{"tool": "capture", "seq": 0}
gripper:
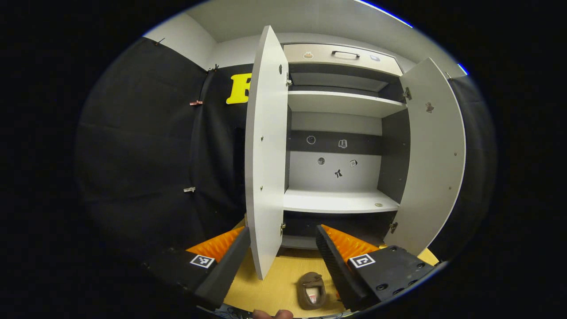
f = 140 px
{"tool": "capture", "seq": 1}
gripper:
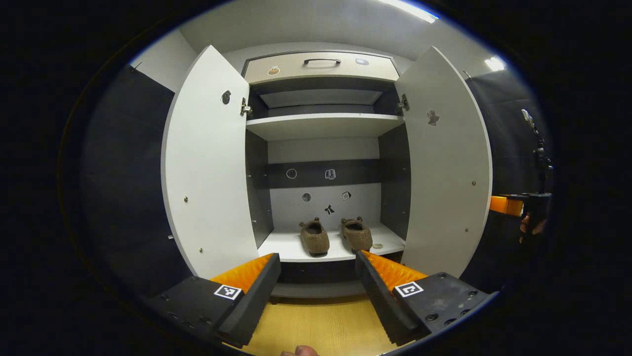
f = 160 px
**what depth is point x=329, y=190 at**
Estimated at 67.7 centimetres.

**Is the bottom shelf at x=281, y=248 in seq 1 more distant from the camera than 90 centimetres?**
No.

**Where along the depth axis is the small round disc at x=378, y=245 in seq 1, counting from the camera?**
Roughly 44.4 centimetres from the viewpoint.

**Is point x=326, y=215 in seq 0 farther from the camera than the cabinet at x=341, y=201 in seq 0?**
Yes.

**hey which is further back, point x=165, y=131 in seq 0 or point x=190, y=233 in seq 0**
Probably point x=190, y=233 in seq 0.

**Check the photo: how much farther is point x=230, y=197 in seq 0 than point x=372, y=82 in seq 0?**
Looks like 53.2 centimetres.

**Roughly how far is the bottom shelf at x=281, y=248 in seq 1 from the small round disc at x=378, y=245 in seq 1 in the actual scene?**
Roughly 32.2 centimetres in a straight line.

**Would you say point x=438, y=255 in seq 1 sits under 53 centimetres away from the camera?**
Yes.

